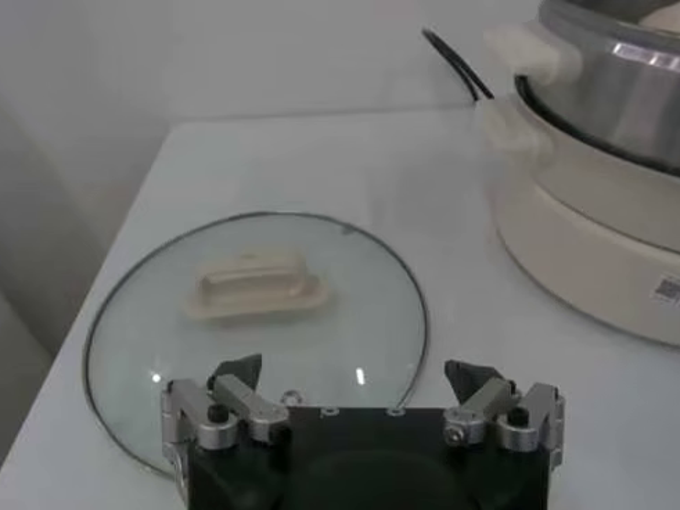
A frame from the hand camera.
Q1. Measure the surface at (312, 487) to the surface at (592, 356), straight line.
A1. I'd say 0.315 m.

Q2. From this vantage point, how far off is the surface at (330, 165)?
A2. Its depth is about 0.572 m.

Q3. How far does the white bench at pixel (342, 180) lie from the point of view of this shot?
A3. 0.546 m from the camera.

